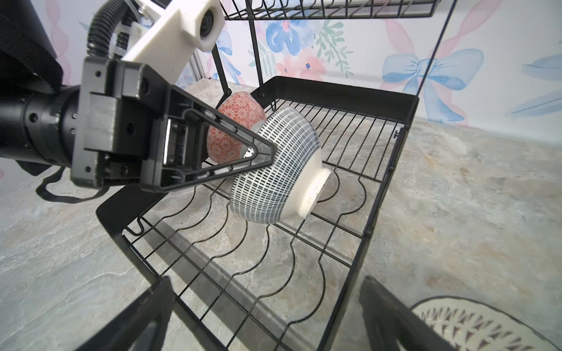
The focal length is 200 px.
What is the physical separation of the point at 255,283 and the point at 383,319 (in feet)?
0.58

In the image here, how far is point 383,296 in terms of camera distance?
0.08 m

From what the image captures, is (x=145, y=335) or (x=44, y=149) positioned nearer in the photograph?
(x=145, y=335)

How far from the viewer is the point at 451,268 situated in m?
0.22

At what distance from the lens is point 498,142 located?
1.090 ft

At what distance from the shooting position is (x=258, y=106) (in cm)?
30.5

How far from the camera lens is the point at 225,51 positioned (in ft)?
2.06

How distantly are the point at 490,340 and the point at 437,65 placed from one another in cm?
38.9

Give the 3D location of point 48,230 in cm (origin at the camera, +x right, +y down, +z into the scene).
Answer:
(-37.8, 8.8, 33.6)

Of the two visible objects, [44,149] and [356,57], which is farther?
[356,57]

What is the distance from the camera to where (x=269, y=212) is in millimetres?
166

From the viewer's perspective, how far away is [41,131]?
4.99 inches

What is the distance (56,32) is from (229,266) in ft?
2.09

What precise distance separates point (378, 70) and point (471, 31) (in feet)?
0.45

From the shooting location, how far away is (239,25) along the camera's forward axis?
0.54 metres

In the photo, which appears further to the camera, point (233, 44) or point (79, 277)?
point (233, 44)

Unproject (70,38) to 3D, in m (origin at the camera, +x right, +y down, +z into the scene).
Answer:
(-0.477, -0.310, 0.473)

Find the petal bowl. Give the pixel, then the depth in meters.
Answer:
(245,110), 0.283 meters
